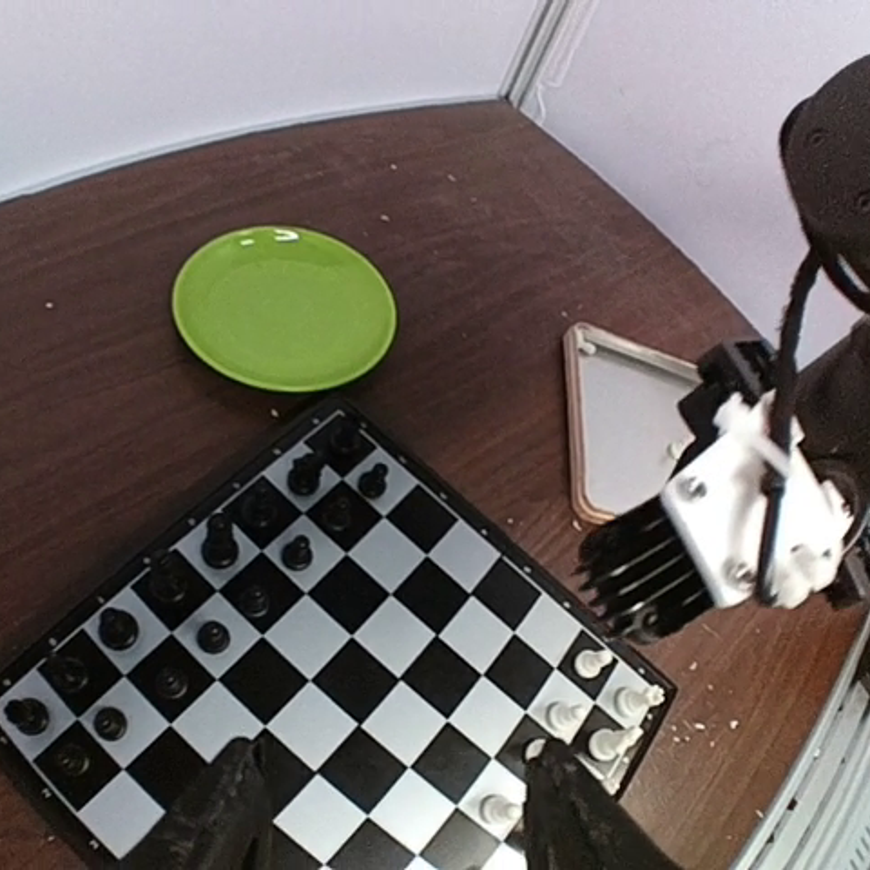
the green plate, width
(Unit: cm)
Answer:
15.0
Which is closer to the camera if you compare the green plate and the white chessman located at (611, 744)?
Answer:
white chessman
what depth is the board at
(Unit: cm)
Answer:
29.4
